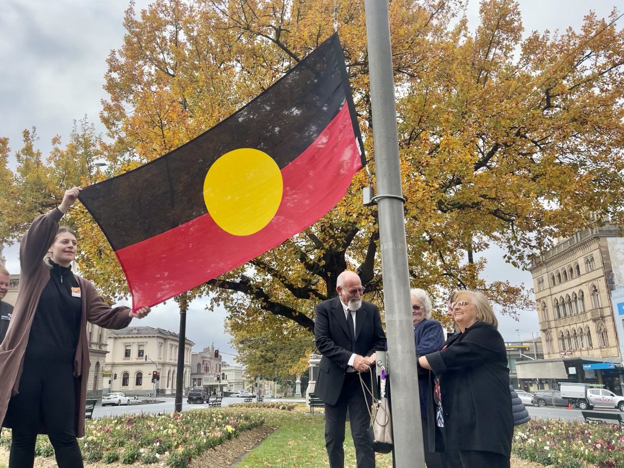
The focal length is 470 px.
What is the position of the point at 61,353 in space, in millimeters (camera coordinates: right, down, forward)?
(-1744, 831, 3248)

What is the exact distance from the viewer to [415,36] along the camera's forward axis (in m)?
13.7

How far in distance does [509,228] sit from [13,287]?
158 feet

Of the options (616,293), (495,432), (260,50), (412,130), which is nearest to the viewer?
(495,432)

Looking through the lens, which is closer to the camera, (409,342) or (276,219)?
(409,342)

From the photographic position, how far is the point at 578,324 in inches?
2351

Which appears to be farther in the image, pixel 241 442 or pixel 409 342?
pixel 241 442

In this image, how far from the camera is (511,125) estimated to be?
1247 cm

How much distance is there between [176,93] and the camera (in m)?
13.9

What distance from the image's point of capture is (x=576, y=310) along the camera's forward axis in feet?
200

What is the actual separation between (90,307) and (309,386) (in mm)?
26770

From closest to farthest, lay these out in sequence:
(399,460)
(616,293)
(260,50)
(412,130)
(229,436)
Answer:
(399,460) < (229,436) < (412,130) < (260,50) < (616,293)

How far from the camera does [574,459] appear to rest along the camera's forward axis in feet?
20.9

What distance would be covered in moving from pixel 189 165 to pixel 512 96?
39.8ft

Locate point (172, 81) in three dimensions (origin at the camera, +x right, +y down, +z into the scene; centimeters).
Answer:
(-482, -528, 1611)

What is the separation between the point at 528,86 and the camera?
42.7ft

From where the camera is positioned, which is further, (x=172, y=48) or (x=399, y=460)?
(x=172, y=48)

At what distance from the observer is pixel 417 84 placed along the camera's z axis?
13758 mm

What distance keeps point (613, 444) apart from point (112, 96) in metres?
19.7

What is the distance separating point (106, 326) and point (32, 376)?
1.94ft

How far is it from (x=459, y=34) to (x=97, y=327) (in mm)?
69572

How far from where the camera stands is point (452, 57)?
43.6 ft

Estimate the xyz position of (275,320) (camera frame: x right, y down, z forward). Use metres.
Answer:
(-1.38, 3.24, 17.47)
